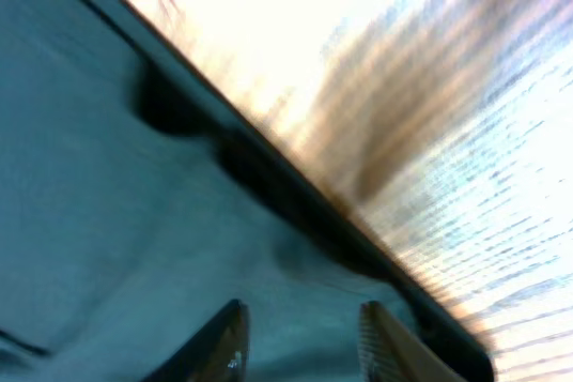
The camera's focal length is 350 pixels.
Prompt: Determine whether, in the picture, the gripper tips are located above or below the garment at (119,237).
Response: In the picture, the gripper tips are below the garment at (119,237).

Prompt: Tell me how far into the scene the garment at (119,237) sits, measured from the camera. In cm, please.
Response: Along the camera's viewing axis, the garment is 16.6 cm out.

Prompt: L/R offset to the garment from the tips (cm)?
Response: Centering the tool tip on the garment calls for a sideways translation of 8.8 cm left.

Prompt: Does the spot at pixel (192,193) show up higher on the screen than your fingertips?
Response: Yes.

